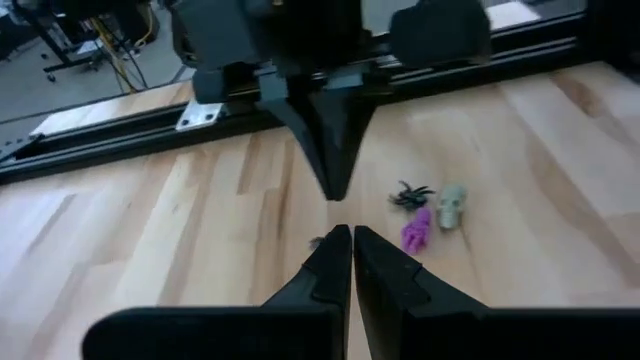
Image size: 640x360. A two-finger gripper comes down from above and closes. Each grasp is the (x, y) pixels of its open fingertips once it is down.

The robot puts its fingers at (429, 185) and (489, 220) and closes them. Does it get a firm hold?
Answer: Yes

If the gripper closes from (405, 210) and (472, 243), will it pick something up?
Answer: No

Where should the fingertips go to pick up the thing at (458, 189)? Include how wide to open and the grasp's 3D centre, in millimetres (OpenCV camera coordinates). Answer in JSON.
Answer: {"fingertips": [[430, 201], [472, 214]], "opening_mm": 30, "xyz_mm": [91, 18, 229]}

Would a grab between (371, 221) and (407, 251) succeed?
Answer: No

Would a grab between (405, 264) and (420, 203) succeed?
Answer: Yes

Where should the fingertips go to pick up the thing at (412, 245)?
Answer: [[396, 224], [440, 243]]

